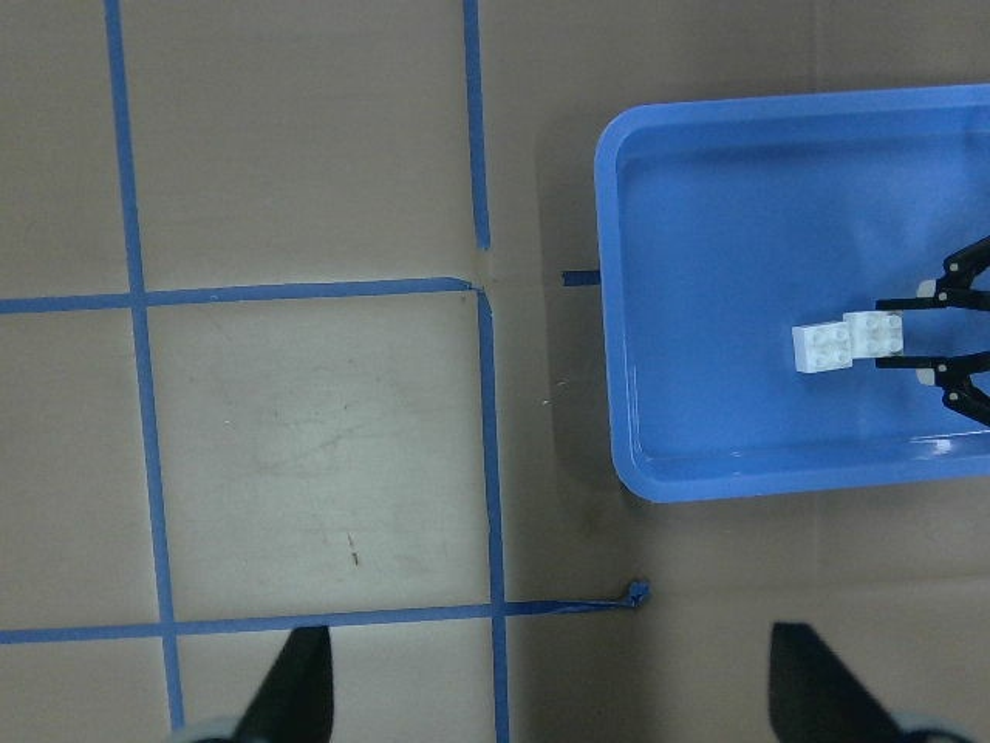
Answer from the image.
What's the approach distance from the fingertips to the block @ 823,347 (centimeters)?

34.4 centimeters

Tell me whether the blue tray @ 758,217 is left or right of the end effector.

right

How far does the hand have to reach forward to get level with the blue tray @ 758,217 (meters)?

0.364 meters

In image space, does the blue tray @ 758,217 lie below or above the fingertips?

above

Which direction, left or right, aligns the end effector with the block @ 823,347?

right

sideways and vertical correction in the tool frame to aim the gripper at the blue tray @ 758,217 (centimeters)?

right 16.8 centimeters / up 12.8 centimeters

